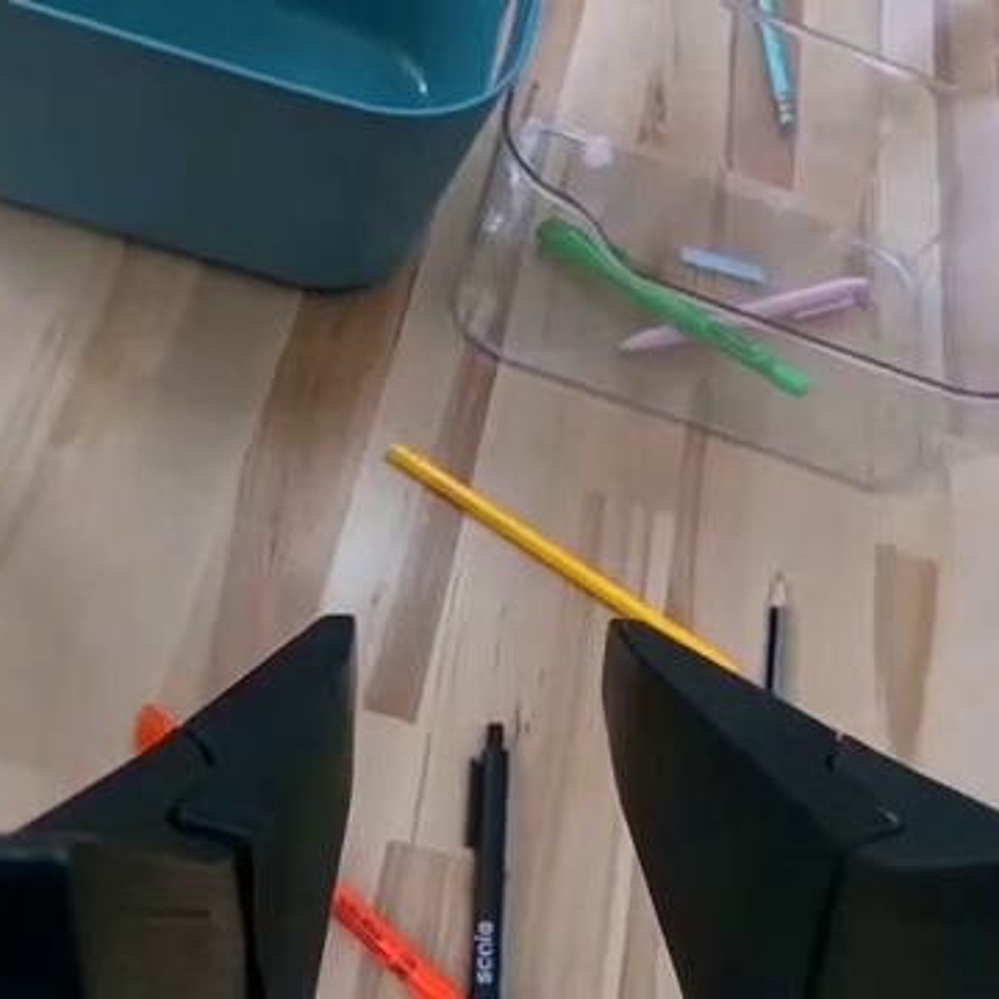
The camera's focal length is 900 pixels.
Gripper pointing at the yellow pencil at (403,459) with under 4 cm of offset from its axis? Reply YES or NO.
NO.

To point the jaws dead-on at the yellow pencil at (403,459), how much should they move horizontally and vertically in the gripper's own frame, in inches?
Left 0.6 in, then down 1.9 in.

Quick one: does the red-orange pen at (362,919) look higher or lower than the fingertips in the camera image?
Lower.

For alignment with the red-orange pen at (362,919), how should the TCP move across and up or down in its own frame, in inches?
Left 1.1 in, then down 6.7 in.

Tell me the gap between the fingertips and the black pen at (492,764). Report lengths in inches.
8.6 in.

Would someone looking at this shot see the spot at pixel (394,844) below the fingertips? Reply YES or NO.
YES.

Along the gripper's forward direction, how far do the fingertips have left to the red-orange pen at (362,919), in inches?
5.1 in.

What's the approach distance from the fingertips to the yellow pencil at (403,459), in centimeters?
24.6 cm.

